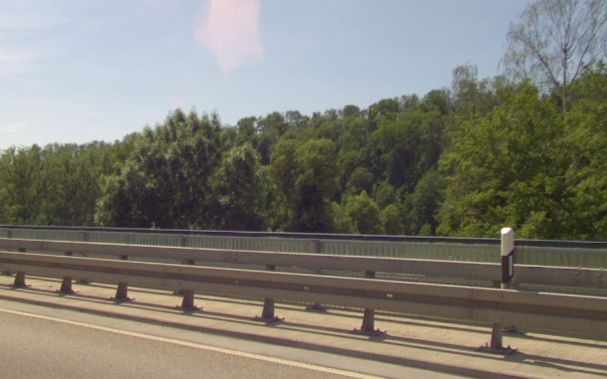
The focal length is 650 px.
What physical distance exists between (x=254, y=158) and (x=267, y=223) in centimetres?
365

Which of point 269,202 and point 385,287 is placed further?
point 269,202

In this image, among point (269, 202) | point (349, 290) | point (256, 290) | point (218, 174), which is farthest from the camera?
point (269, 202)

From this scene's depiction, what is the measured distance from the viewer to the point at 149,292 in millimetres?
10310

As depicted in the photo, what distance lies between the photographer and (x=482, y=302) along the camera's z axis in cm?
641

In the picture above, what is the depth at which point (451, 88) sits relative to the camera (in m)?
38.4

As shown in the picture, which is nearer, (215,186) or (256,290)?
(256,290)

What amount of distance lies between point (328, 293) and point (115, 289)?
16.0ft

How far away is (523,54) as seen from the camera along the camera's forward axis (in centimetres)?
3920

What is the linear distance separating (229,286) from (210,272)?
13.1 inches

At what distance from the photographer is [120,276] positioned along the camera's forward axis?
8876 mm

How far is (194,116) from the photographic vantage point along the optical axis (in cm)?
3611

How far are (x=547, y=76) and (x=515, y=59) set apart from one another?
290cm

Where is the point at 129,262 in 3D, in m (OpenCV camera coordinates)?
(-2.45, 1.00, 8.80)

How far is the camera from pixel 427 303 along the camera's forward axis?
660 centimetres

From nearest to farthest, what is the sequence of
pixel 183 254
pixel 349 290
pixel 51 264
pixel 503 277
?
1. pixel 503 277
2. pixel 349 290
3. pixel 183 254
4. pixel 51 264

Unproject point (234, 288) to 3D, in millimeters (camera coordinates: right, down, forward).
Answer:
(-842, 1169, 7791)

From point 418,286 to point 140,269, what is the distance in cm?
392

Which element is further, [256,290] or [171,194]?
[171,194]

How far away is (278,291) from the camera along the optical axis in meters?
7.41

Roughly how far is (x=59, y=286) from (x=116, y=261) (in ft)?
3.73

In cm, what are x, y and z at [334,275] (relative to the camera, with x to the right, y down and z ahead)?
(37, 109, 857)

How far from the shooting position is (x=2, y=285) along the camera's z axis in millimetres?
10794
